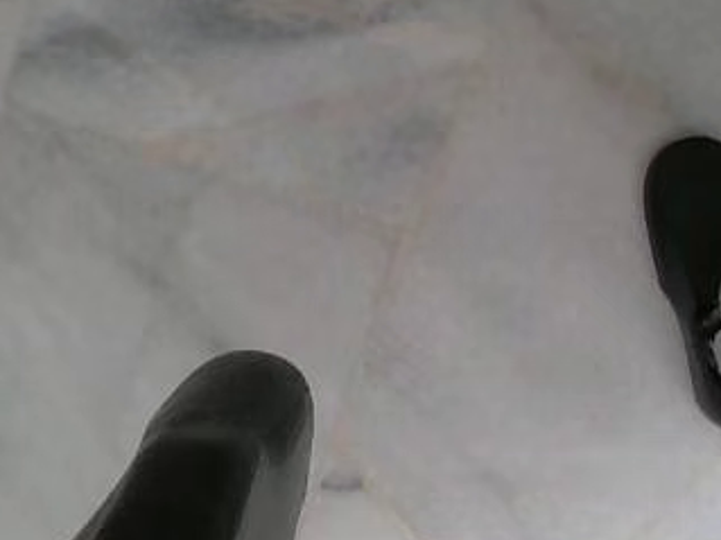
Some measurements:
How far does the camera sit from the surface at (313, 120)? Reply in plain English.
Answer:
61.2 cm from the camera.
How far does the camera sit from the surface at (123, 410)? Reply in plain English.
Answer:
65.5 cm from the camera.
How far does the camera sit from the surface at (530, 170)? Reply in plain English.
Answer:
59.2 cm from the camera.
How far does the camera sit from the surface at (71, 353)? Reply in plain English.
Answer:
65.8 cm from the camera.
